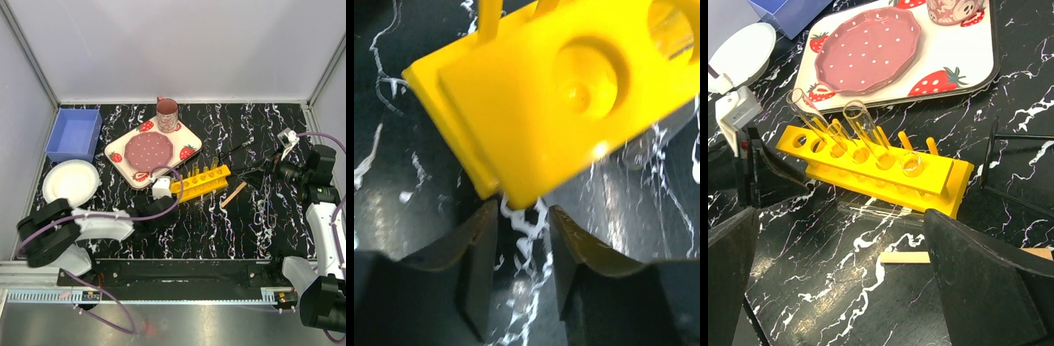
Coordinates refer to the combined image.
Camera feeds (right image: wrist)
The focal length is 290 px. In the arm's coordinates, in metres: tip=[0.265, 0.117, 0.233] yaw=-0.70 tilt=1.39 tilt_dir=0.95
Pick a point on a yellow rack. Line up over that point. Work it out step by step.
Yellow rack: at (928, 181)
Going straight down, the gripper lands at: (918, 278)
Gap right in the image ≈ 0.035 m
Gap up in the image ≈ 0.075 m
Image right, in the arm's axes = (cos(yaw), sin(yaw)) = (cos(-0.70), sin(-0.70)) = (0.765, -0.644)
Image up, in the arm's axes = (-sin(yaw), cos(yaw)) = (0.644, 0.765)
Move = gap right * image right + gap up * image up = 0.035 * (0.765, -0.644) + 0.075 * (0.644, 0.765) = (0.075, 0.035) m
Target = tip + move = (0.265, 0.117) + (0.075, 0.035) = (0.340, 0.152) m
Length of the move = sqrt(0.075^2 + 0.035^2) = 0.083 m
Lined up already (within 0.02 m)? 0.083 >= 0.02, so no
